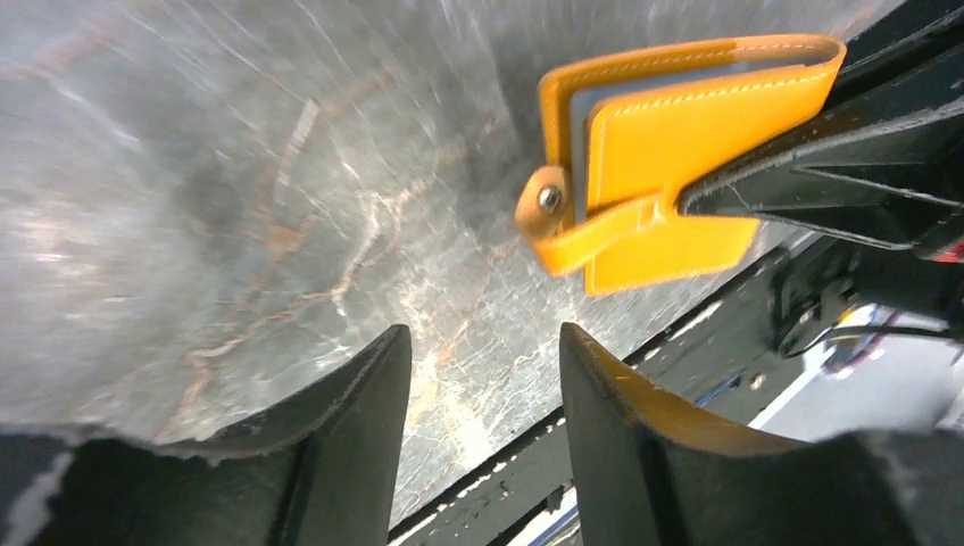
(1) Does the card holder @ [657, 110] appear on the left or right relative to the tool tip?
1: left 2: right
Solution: 2
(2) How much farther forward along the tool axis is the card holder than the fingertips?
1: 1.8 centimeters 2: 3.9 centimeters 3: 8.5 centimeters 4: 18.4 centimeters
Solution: 2
